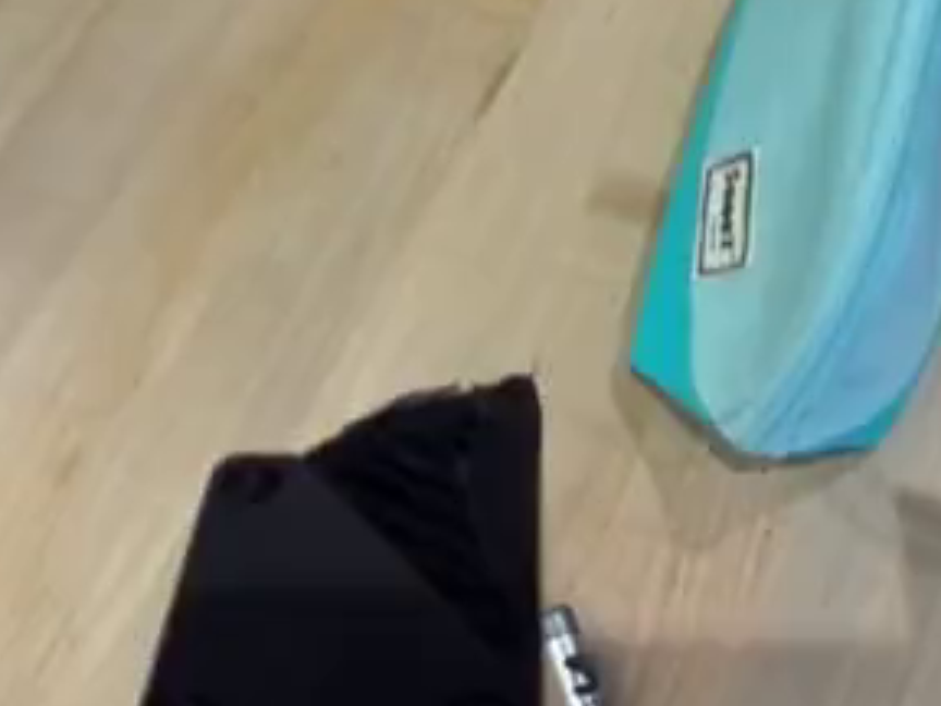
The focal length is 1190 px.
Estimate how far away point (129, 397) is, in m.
0.352
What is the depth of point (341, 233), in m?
0.369
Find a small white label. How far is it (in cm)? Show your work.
Position in the image: (730, 178)
Edges: (722, 274), (728, 159)
Size in the image = √((728 − 722)² + (274 − 159)²) = 115 px
Physical size ≈ 3.1 cm
Depth = focal length × physical size / size in the image = 1190 × 3.1 / 115 = 32.1 cm
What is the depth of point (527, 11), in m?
0.396
